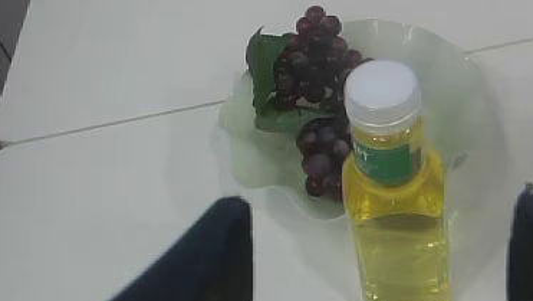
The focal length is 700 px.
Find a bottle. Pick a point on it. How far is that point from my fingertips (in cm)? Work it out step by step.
Where the fingertips would meet: at (380, 244), depth ≈ 12.0 cm
Bottle: at (392, 170), depth ≈ 38.7 cm
Ahead = object depth - fingertip depth = 38.7 - 12.0 = 26.7 cm
Right of the fingertips ≈ 1.2 cm
Down from the fingertips ≈ 3.0 cm
Distance = √(ahead² + right² + down²) = √(26.7² + 1.2² + 3.0²) = 26.9 cm
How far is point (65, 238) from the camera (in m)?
0.567
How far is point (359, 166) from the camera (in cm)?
39.7
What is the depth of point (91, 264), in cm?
54.6
